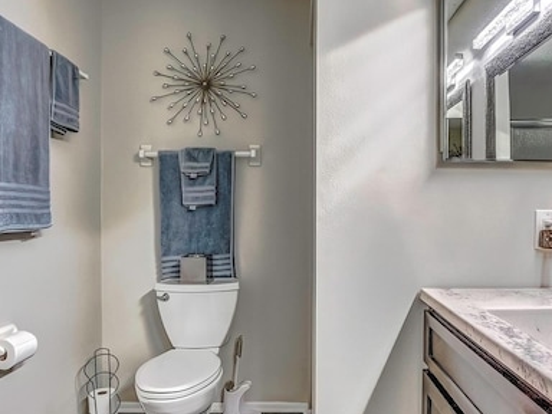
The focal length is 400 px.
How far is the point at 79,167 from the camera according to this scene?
2172mm

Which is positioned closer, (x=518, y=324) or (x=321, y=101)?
(x=518, y=324)

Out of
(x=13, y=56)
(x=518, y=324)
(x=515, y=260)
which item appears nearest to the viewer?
(x=518, y=324)

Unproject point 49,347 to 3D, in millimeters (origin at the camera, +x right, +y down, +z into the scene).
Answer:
(-1011, 636, 1880)

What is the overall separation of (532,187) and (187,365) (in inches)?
62.3

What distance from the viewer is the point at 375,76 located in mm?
1309

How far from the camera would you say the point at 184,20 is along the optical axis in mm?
2373

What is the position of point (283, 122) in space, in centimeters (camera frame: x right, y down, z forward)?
(6, -48, 231)

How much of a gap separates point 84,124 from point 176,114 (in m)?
0.47

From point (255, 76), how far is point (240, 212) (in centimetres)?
77

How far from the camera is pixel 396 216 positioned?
1.30 m

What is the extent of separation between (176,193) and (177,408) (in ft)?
3.64

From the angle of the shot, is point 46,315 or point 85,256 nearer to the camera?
point 46,315

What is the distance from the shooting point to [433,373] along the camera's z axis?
116cm

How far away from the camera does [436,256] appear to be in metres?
1.29

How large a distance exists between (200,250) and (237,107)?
84 cm

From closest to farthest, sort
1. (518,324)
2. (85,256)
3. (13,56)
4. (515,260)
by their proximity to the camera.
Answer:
(518,324)
(515,260)
(13,56)
(85,256)

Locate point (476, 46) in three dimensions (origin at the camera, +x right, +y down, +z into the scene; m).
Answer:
(0.66, -0.52, 1.27)

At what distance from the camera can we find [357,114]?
131 centimetres

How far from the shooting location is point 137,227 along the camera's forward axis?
237 centimetres

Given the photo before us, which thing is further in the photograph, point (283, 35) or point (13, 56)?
point (283, 35)

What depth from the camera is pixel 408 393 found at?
50.0 inches

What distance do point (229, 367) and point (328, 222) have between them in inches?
55.0
